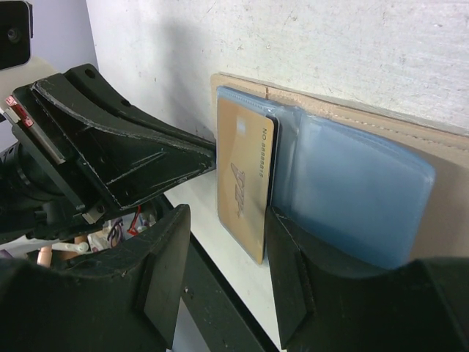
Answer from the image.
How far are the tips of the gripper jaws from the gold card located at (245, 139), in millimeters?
39 millimeters.

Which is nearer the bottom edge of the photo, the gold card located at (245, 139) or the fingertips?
The fingertips.

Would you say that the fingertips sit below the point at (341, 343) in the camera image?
No.

